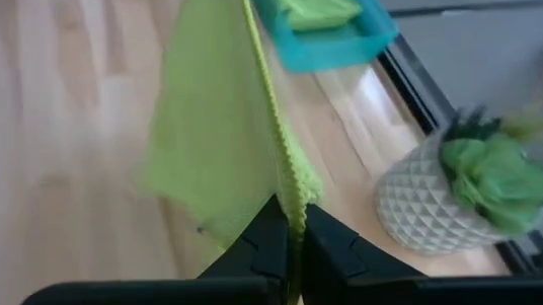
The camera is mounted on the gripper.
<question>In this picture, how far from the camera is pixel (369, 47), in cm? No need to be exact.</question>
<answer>Roughly 52 cm.</answer>
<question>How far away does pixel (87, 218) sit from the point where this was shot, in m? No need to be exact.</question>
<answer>It's 0.35 m away.</answer>
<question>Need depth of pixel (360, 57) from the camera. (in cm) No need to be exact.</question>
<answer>Maybe 54 cm.</answer>
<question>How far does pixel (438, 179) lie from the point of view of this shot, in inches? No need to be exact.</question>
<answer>I'd estimate 13 in.</answer>
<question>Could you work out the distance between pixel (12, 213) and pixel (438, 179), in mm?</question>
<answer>It comes to 436 mm.</answer>
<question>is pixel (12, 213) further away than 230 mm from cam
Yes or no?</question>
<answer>Yes.</answer>
